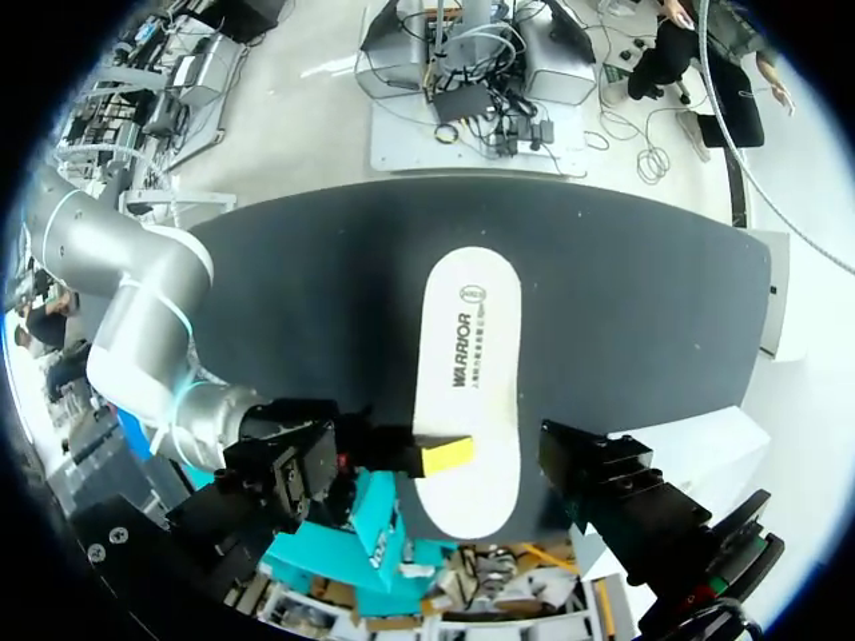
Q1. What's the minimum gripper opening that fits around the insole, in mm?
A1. 70

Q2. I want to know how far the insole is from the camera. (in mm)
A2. 189

